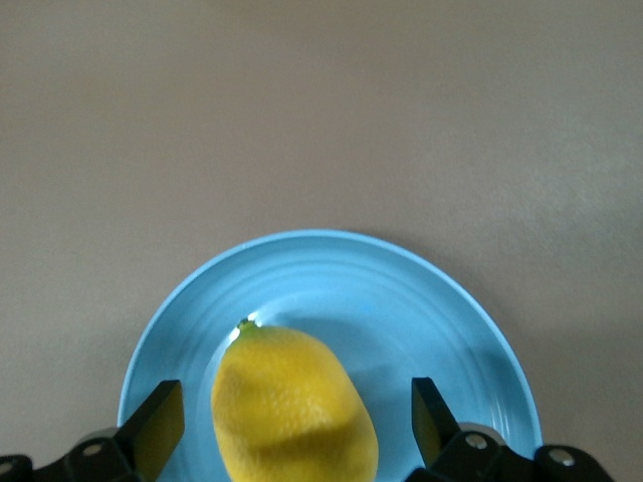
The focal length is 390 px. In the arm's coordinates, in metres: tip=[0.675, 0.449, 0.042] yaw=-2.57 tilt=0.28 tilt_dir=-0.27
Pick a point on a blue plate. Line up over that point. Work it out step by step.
Blue plate: pixel (396, 320)
Going straight down, the gripper lands at: (298, 384)
Offset right in the image ~ 0.041 m
Offset up in the image ~ 0.023 m
Image right, in the arm's axes = (cos(yaw), sin(yaw)) = (cos(-2.57), sin(-2.57)) = (-0.841, -0.541)
Image up, in the arm's axes = (-sin(yaw), cos(yaw)) = (0.541, -0.841)
Move = offset right * image right + offset up * image up = 0.041 * (-0.841, -0.541) + 0.023 * (0.541, -0.841) = (-0.022, -0.042) m
Goal = tip + move = (0.675, 0.449) + (-0.022, -0.042) = (0.653, 0.407) m
Length of the move = sqrt((-0.022)**2 + (-0.042)**2) = 0.047 m
Already lined up (within 0.02 m)? 0.047 >= 0.02, so no
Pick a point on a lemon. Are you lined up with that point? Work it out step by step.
Lemon: pixel (291, 419)
Going straight down, the gripper lands at: (298, 384)
Offset right in the image ~ 0.003 m
Offset up in the image ~ -0.007 m
Image right, in the arm's axes = (cos(yaw), sin(yaw)) = (cos(-2.57), sin(-2.57)) = (-0.841, -0.541)
Image up, in the arm's axes = (-sin(yaw), cos(yaw)) = (0.541, -0.841)
Move = offset right * image right + offset up * image up = 0.003 * (-0.841, -0.541) + (-0.007) * (0.541, -0.841) = (-0.006, 0.004) m
Goal = tip + move = (0.675, 0.449) + (-0.006, 0.004) = (0.669, 0.453) m
Length of the move = sqrt((-0.006)**2 + 0.004**2) = 0.007 m
Lined up (within 0.02 m)? 0.007 < 0.02, so yes
